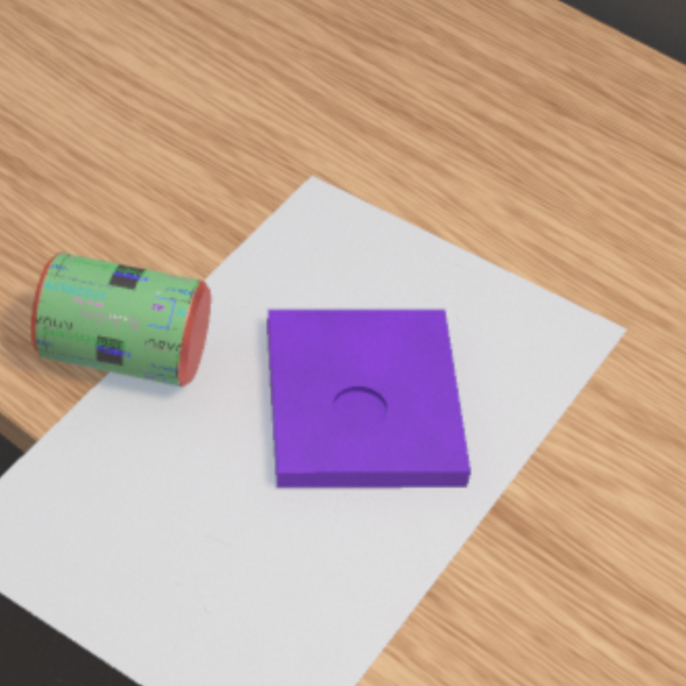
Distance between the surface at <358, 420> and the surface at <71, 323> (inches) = 8.0 inches
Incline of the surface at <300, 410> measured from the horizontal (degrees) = 0°
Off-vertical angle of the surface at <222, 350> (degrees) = 90°
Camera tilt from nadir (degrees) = 43°
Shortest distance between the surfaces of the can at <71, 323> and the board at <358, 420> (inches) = 1.7 inches
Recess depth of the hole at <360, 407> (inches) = 0.2 inches
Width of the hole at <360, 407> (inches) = 1.5 inches
